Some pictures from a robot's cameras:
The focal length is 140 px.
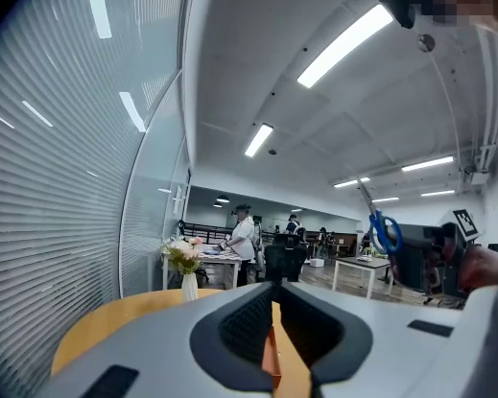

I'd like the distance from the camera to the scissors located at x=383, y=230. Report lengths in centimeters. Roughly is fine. approximately 17 cm
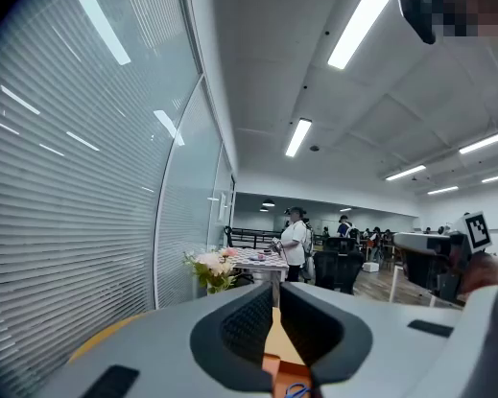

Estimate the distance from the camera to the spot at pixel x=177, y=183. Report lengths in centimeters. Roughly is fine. approximately 104 cm
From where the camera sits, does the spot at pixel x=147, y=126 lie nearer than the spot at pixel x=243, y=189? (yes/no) yes
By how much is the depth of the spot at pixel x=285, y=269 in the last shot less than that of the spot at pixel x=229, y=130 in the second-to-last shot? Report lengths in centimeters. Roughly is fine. 216 cm
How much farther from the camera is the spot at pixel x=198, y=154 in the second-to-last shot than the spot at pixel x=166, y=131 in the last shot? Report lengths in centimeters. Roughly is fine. 341 cm
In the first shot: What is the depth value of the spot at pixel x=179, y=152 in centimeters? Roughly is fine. approximately 200 cm
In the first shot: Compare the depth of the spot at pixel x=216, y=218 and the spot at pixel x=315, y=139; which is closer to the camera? the spot at pixel x=315, y=139
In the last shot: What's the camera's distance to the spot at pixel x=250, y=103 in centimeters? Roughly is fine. approximately 273 cm
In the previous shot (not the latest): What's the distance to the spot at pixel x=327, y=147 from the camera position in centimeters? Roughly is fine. approximately 386 cm
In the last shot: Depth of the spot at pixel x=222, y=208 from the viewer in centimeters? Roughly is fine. approximately 282 cm
